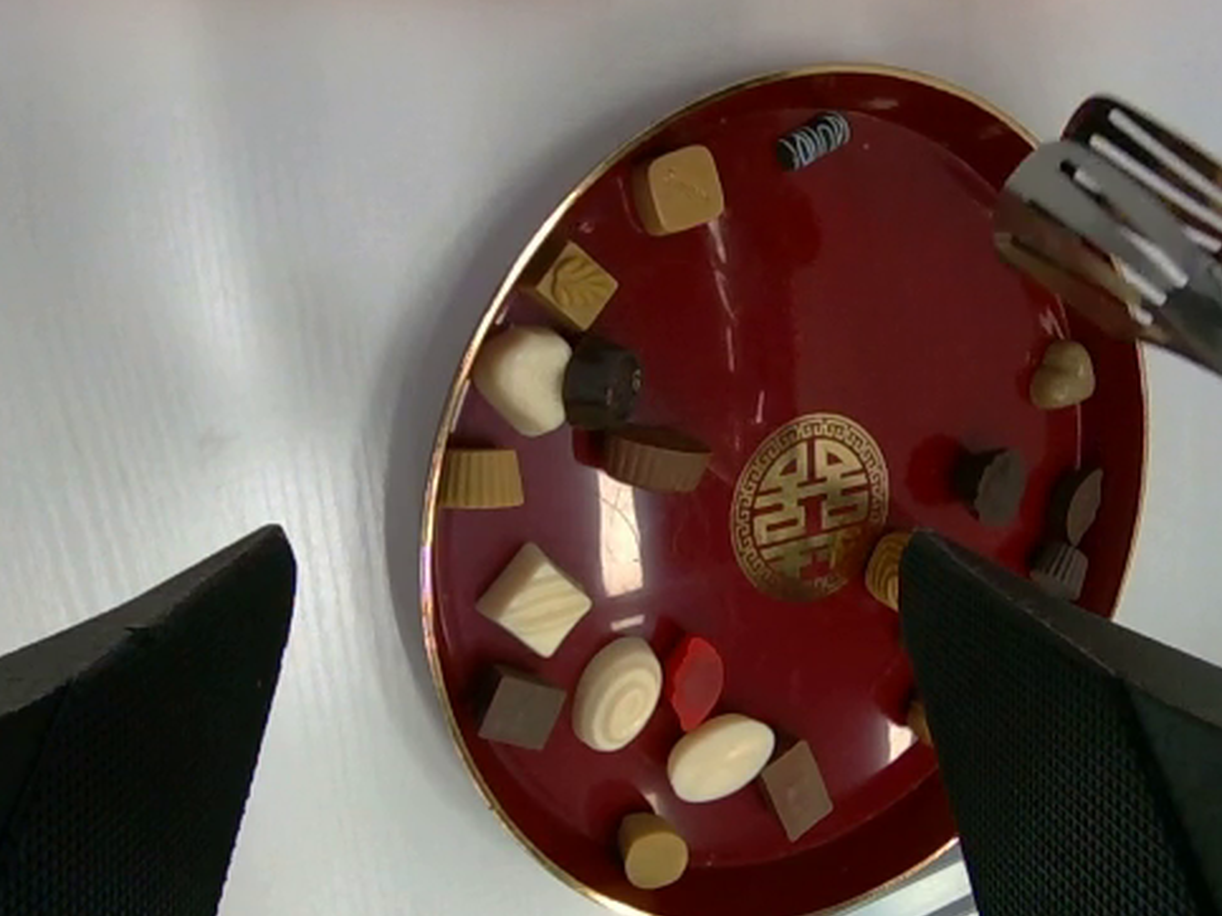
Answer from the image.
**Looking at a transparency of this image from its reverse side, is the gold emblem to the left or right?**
Left

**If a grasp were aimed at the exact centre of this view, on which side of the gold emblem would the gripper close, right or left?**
Left

